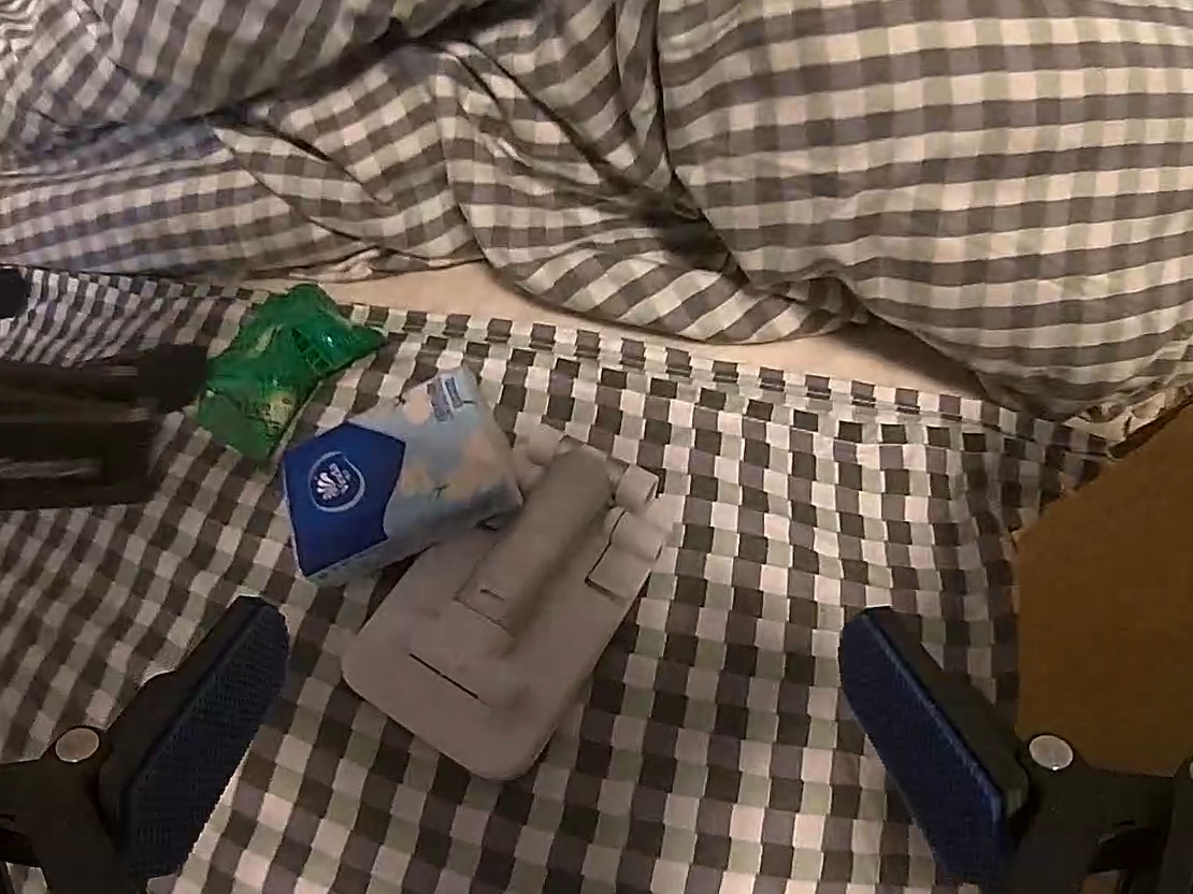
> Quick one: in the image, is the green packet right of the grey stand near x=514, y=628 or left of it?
left
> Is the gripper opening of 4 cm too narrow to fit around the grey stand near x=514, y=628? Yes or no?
yes
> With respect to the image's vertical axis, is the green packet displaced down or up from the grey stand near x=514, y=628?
up
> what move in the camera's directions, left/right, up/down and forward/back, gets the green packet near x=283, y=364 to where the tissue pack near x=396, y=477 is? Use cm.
6.0 cm right, 3.9 cm down, 4.9 cm back
